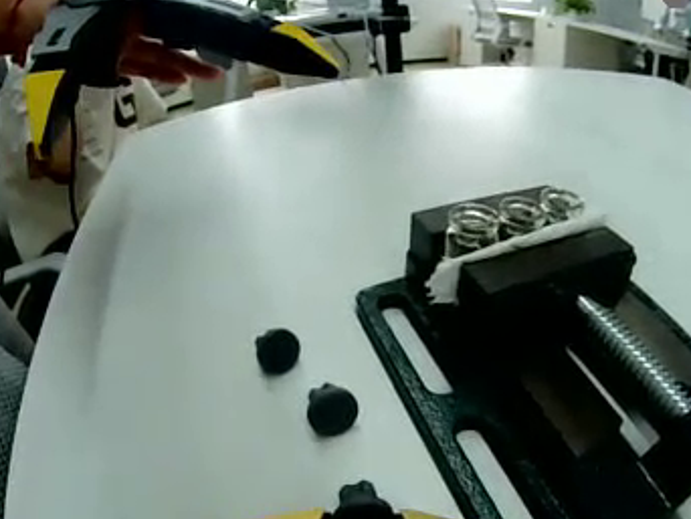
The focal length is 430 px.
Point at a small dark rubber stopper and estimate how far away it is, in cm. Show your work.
Pixel: (332, 406)
Opposite edges: (308, 409), (358, 409)
Size in pixels = 358 - 308 = 50 px
Physical size ~ 1.8 cm
Depth = focal length * physical size / size in pixels = 430 * 1.8 / 50 = 15.5 cm
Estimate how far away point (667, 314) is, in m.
0.182
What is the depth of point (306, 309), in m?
0.207
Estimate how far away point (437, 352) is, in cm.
17.4
